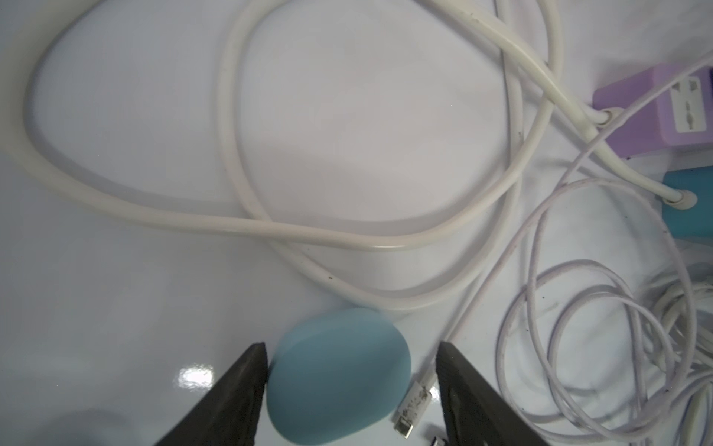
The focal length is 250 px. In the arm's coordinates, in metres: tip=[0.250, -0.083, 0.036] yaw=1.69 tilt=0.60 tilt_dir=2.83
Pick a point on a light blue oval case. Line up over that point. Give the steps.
Light blue oval case: pixel (340, 369)
Spot straight below the gripper: (353, 358)
Offset right in the image ≈ -0.007 m
Offset up in the image ≈ 0.000 m
Image right, in the arm's axes = (cos(yaw), sin(yaw)) = (cos(1.69), sin(1.69)) = (-0.119, 0.993)
Image up, in the arm's axes = (-sin(yaw), cos(yaw)) = (-0.993, -0.119)
Move = offset right × image right + offset up × image up = -0.007 × (-0.119, 0.993) + 0.000 × (-0.993, -0.119) = (0.001, -0.007) m
Target = tip + move = (0.250, -0.083) + (0.001, -0.007) = (0.251, -0.090) m
Length of the move = √(0.001² + (-0.007)²) = 0.007 m
Lined up before moving (within 0.02 m)? 0.007 < 0.02, so yes
